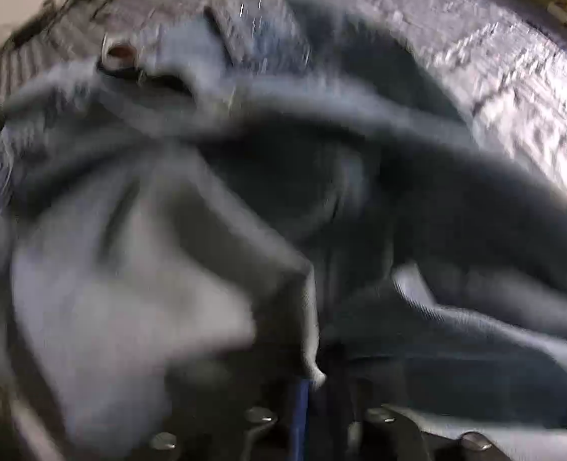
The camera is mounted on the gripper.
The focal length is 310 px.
[request] Give me the depth of the surface at (531, 55).
[A] 0.31 metres
[B] 0.66 metres
[reply] A
[request] Please verify whether the lens is less than 0.2 metres from the surface at (288, 385).
[A] No
[B] Yes
[reply] B
[request] Estimate the camera's range to the surface at (178, 252).
[A] 0.02 metres
[B] 0.12 metres
[C] 0.07 metres
[D] 0.04 metres
[reply] B
[request] When you look at this picture and think about how far things are from the camera, which would you say is nearer, the surface at (296, 440) or the surface at (532, 254)?
[A] the surface at (296, 440)
[B] the surface at (532, 254)
[reply] A
[request] Straight-line distance, the surface at (244, 356) to the surface at (531, 55)?
[A] 0.16 metres
[B] 0.30 metres
[C] 0.09 metres
[D] 0.54 metres
[reply] D
[request] What distance separates the surface at (244, 356) from the camera?
[A] 0.11 metres
[B] 0.19 metres
[reply] A
[request] For the log: distance between the surface at (296, 440) and the surface at (288, 385)?
[A] 0.06 metres
[B] 0.04 metres
[C] 0.02 metres
[D] 0.11 metres
[reply] C
